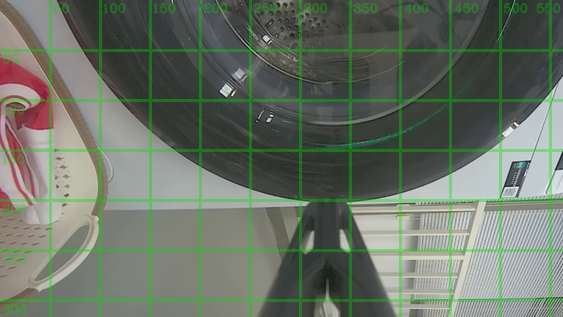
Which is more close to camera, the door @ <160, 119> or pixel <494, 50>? pixel <494, 50>
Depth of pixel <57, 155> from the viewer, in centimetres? 45.6
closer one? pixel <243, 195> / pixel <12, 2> pixel <12, 2>
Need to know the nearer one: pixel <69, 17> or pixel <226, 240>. pixel <69, 17>
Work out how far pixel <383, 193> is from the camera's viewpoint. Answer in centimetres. 39.4
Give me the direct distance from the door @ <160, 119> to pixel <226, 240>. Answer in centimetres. 88.5
